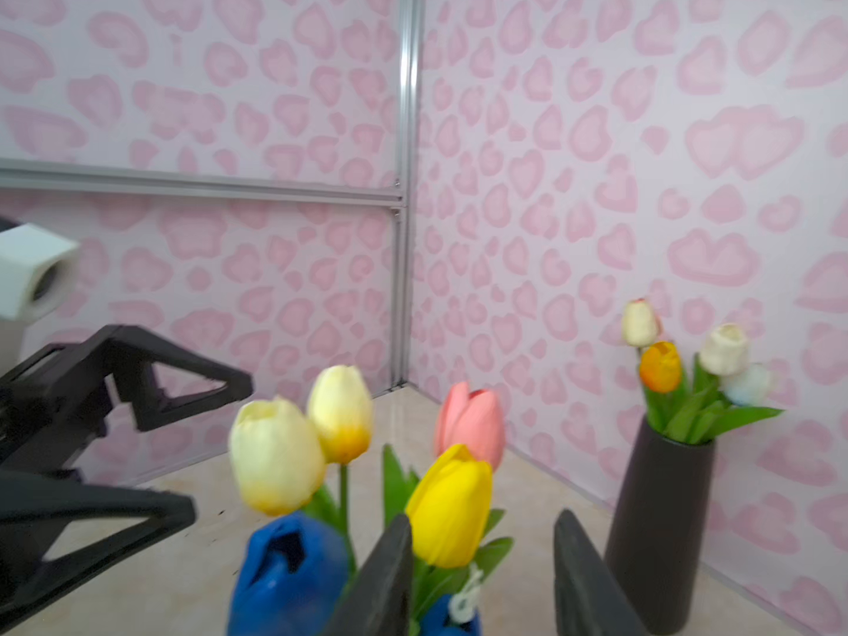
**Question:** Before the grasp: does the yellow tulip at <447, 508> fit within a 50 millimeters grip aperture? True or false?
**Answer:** True

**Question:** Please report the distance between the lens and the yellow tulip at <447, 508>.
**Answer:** 162 millimeters

